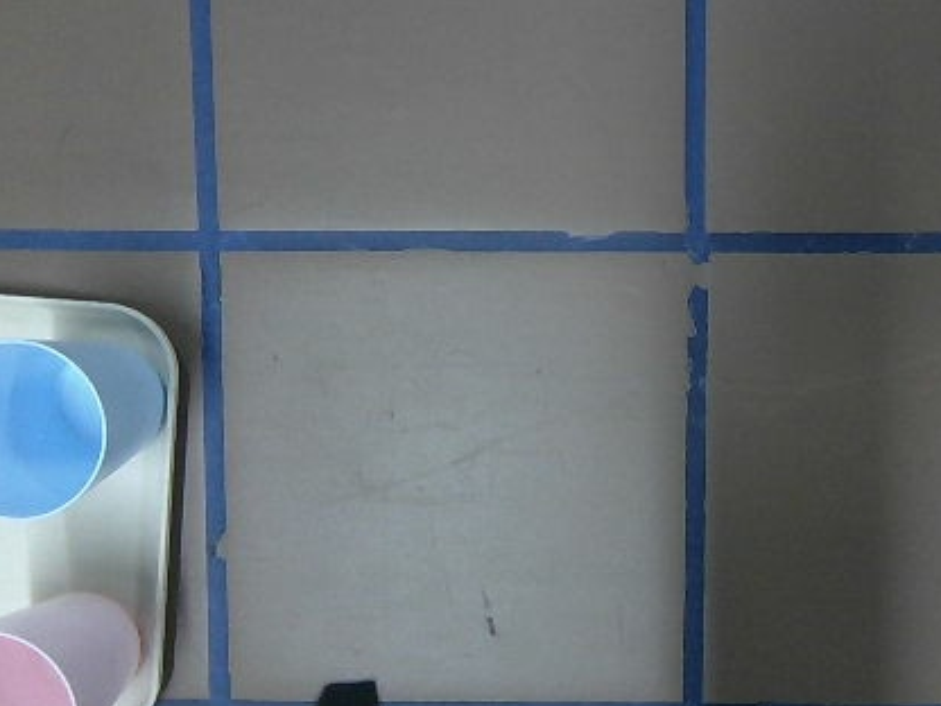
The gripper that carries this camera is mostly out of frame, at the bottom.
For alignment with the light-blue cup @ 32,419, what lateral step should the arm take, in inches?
11.4 to the left
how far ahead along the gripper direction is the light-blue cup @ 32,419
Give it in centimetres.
33.3
